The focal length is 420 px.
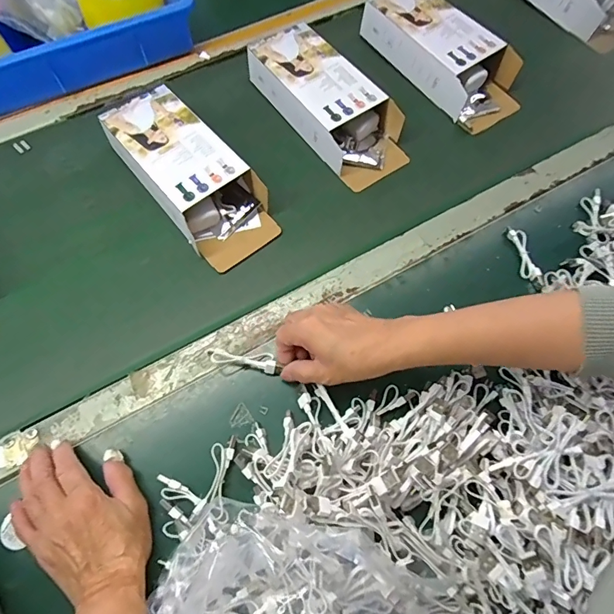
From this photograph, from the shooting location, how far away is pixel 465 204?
515 millimetres

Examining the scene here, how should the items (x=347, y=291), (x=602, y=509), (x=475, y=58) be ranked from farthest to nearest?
1. (x=475, y=58)
2. (x=347, y=291)
3. (x=602, y=509)

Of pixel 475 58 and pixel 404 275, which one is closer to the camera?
pixel 404 275

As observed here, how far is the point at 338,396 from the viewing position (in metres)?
0.410

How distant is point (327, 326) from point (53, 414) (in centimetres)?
29.6

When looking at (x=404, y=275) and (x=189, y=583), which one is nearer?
(x=189, y=583)

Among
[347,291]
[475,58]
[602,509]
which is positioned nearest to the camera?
[602,509]

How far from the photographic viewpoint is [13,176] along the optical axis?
561mm

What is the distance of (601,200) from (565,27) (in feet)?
1.118

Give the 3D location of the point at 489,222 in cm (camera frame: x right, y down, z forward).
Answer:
(22.1, -10.2, 51.2)

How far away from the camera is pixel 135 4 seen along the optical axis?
25.62 inches

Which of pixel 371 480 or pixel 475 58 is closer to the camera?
pixel 371 480

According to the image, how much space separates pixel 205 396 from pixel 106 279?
0.202m

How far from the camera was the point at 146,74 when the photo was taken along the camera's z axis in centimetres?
62.1

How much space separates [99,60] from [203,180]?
10.76 inches

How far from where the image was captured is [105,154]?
56.5cm

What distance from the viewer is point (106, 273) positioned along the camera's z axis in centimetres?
50.8

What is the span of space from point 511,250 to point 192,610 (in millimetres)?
472

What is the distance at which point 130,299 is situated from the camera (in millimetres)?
506

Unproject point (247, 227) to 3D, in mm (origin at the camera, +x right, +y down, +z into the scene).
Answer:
(-73, -98, 520)

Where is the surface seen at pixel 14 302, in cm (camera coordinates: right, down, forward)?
(-33.6, -0.5, 48.6)

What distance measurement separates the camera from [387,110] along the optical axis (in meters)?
0.550

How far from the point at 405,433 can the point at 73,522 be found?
11.48 inches
